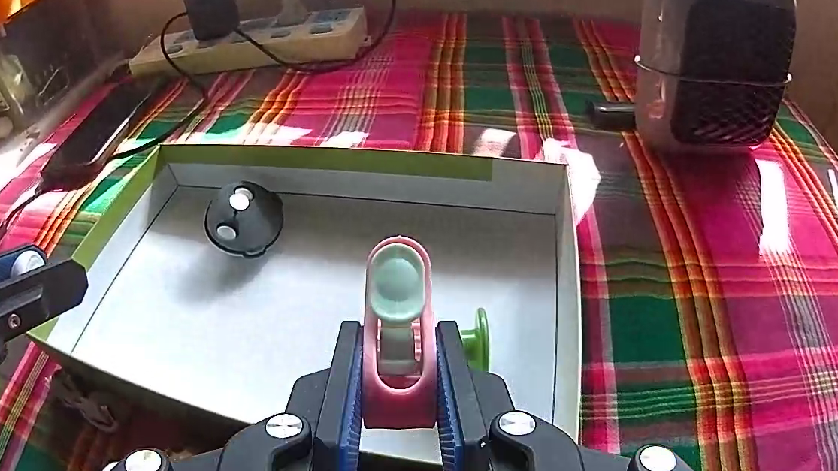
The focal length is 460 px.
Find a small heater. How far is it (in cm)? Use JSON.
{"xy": [719, 19], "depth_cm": 19.4}
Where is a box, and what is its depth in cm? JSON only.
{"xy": [193, 324], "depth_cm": 20.9}
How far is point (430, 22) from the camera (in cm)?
44.8
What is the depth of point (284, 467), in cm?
7.2
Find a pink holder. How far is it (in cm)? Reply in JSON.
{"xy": [389, 406], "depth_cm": 10.4}
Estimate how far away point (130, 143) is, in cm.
34.5
